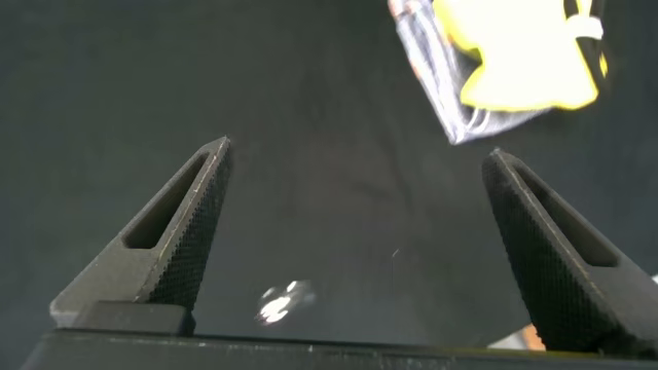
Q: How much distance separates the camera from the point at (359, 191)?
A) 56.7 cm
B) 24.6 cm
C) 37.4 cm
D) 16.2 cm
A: C)
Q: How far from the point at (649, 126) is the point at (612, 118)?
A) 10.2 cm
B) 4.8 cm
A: B)
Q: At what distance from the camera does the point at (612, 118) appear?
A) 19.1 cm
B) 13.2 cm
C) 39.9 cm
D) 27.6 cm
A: C)
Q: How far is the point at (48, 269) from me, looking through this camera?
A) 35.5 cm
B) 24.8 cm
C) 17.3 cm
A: A)
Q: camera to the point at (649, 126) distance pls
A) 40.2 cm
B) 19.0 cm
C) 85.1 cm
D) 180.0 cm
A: A)
